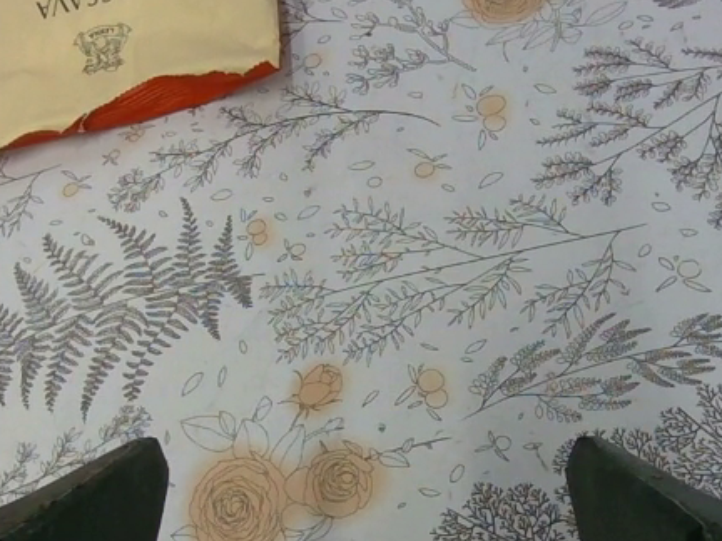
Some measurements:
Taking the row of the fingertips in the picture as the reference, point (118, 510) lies below it.
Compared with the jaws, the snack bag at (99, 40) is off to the left.
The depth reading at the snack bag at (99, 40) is 36.9 cm.
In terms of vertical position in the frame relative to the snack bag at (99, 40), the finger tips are further down.
